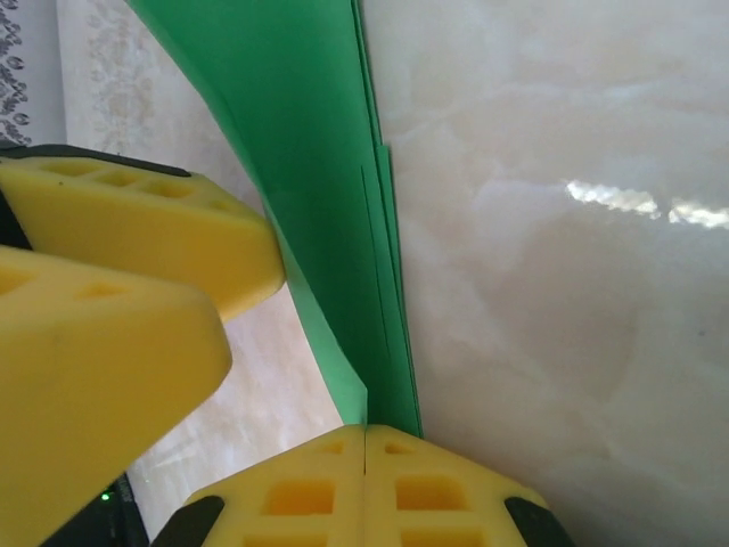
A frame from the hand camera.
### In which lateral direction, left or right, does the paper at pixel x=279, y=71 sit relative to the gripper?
Left.

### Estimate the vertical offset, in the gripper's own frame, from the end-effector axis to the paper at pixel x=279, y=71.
Up: 0.071 m.

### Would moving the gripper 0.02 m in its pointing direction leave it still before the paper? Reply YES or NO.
YES.

